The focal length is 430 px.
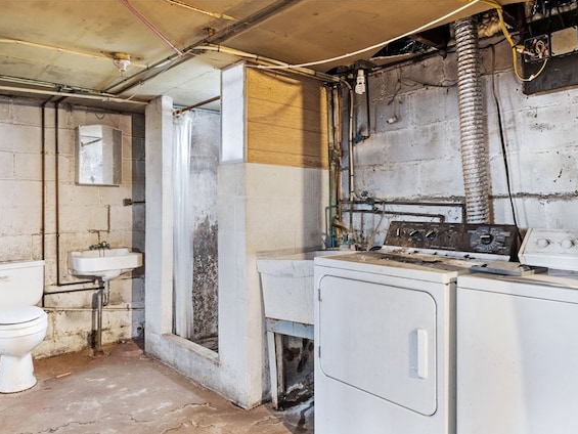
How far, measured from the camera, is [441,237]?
2.07m

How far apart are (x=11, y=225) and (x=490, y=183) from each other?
3.45 metres

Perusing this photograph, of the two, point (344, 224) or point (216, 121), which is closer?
point (344, 224)

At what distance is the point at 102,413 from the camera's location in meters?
2.59

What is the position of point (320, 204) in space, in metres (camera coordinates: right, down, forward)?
(0.22, -0.09, 2.99)

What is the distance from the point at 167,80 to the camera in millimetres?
3036

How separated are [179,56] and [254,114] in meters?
0.56

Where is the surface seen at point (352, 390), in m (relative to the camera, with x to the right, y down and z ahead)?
(0.27, 0.74, 1.85)

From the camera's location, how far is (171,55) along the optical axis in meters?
2.63

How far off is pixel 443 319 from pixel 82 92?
313 centimetres

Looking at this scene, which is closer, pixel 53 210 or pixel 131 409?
pixel 131 409

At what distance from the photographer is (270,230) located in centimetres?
272

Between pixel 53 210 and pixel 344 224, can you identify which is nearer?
pixel 344 224

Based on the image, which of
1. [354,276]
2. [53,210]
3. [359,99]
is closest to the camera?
[354,276]

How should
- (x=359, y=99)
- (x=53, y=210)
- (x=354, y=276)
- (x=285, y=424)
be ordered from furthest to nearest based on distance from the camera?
(x=53, y=210)
(x=359, y=99)
(x=285, y=424)
(x=354, y=276)

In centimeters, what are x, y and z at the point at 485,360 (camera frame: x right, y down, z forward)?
(65, 48, 143)

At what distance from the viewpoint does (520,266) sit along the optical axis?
1.60m

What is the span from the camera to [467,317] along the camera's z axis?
1.49 metres

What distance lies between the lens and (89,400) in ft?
9.05

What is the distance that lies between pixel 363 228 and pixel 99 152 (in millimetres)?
2372

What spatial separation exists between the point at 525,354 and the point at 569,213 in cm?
93

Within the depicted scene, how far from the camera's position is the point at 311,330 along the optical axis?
2.44m

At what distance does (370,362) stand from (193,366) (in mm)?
1708
